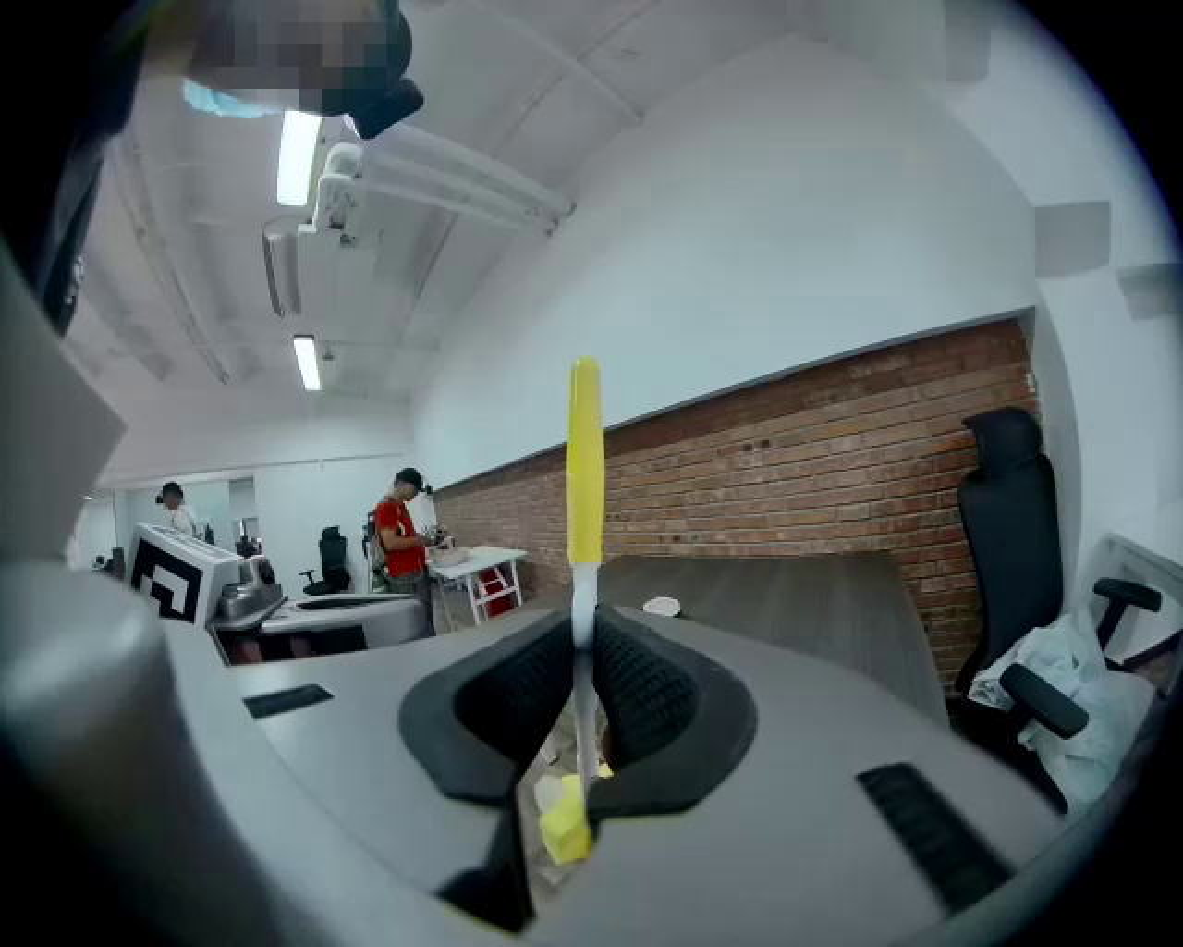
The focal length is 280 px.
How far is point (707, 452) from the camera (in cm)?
112.4
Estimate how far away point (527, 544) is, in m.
2.100
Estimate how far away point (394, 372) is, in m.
3.231
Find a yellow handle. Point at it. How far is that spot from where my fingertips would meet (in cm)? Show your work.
Where the fingertips would meet: pixel (574, 600), depth ≈ 10.7 cm
Yellow handle: pixel (585, 442), depth ≈ 10.5 cm
Ahead = object depth − fingertip depth = 10.5 − 10.7 = -0.2 cm
Right of the fingertips ≈ 0.5 cm
Down from the fingertips ≈ -6.3 cm
Straight-line distance = √(ahead² + right² + down²) = √((-0.2)² + 0.5² + (-6.3)²) = 6.3 cm
